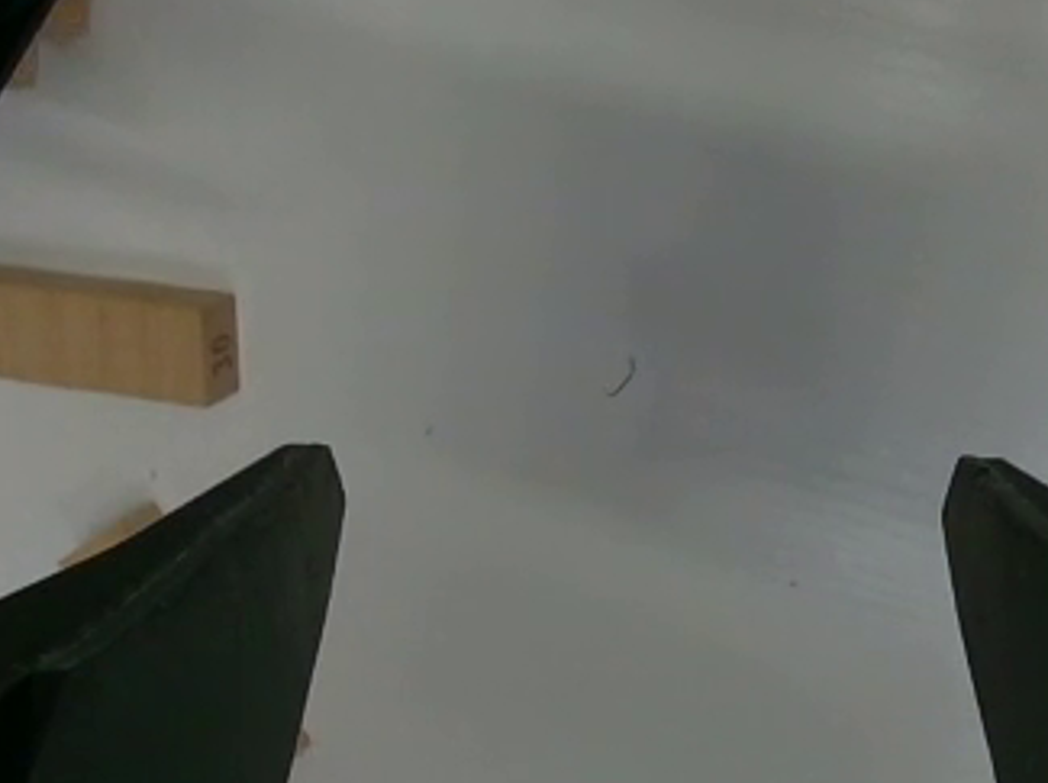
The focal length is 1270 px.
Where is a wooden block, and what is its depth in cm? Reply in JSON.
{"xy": [20, 323], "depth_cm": 30.2}
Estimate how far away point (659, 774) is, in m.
0.297
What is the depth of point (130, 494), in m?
0.322
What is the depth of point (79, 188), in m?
0.305
